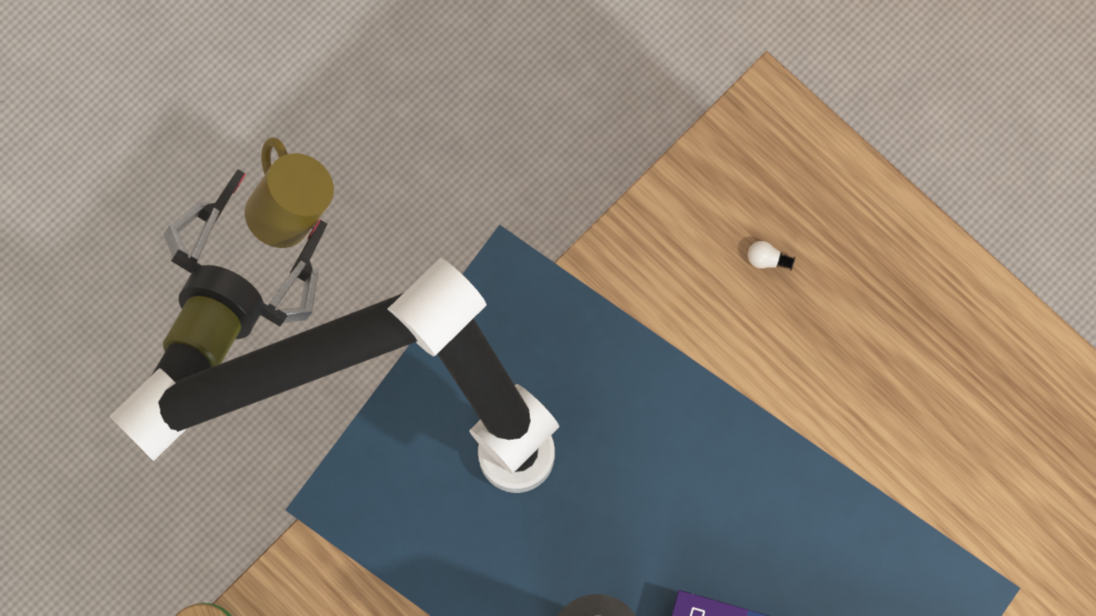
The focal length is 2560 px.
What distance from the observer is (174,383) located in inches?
95.13

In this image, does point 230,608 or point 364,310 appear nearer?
point 364,310

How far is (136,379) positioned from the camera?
337.9cm

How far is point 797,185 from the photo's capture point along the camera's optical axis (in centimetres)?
276.3

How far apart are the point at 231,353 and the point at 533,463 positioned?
845 mm

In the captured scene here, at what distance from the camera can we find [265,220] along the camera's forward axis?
8.455 feet

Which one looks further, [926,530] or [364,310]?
[926,530]

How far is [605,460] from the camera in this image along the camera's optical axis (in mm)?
2695

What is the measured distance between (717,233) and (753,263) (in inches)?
2.22

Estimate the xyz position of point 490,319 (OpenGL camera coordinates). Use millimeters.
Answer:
(-62, -12, -2730)

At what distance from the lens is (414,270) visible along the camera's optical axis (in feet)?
11.193

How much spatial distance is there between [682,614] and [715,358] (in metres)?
0.287

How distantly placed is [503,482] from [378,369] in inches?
29.69

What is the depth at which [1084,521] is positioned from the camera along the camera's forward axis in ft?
8.790

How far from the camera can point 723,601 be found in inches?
104.75

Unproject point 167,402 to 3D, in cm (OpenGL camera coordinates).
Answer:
(-35.8, -8.9, -240.8)

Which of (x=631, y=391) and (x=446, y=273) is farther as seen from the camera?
(x=631, y=391)

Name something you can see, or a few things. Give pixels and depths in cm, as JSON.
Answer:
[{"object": "mug", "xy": [288, 197], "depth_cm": 255.1}]
